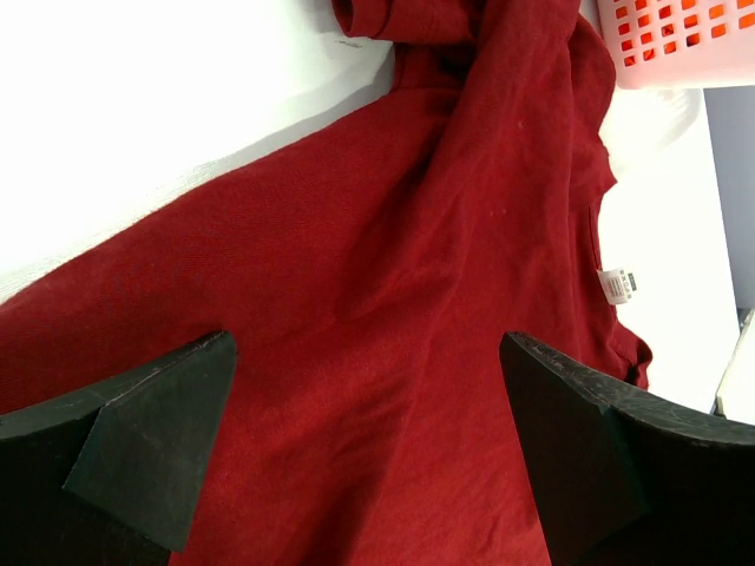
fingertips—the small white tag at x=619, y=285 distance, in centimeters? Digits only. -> 22.0
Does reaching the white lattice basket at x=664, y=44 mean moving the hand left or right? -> right
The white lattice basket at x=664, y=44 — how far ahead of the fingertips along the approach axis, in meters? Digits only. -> 0.225
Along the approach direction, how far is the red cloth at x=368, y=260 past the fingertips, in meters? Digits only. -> 0.033
